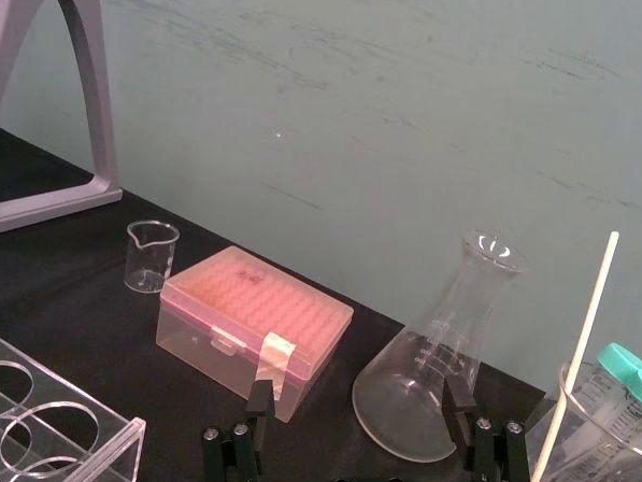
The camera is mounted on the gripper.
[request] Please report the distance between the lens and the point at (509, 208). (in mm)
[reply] Close to 603 millimeters.
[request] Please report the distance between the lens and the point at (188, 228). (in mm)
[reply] Close to 465 millimeters.
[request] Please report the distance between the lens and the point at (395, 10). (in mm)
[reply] Close to 575 millimeters.
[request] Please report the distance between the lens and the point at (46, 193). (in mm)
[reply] Close to 409 millimeters.
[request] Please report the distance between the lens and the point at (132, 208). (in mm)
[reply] Close to 467 millimeters.
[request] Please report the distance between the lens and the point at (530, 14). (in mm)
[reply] Close to 522 millimeters.
